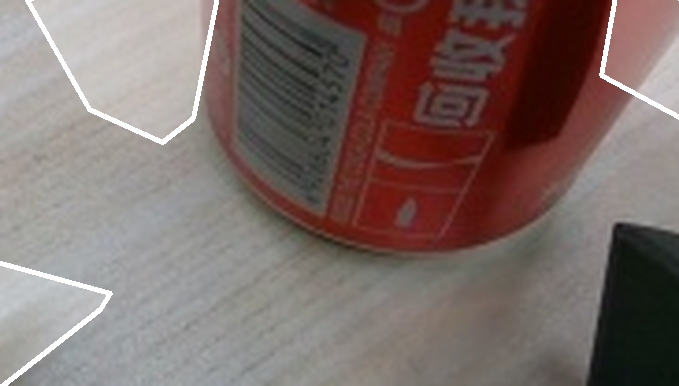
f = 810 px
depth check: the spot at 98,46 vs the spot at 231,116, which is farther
spot at 98,46
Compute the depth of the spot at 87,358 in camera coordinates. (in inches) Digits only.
4.0
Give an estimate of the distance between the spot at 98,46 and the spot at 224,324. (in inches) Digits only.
2.1
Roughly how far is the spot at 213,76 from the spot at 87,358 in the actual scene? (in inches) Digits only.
1.6
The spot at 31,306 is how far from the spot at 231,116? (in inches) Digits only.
1.5
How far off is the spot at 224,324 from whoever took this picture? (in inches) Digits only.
4.2
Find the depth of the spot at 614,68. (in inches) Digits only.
3.5
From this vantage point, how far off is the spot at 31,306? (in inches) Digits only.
4.1
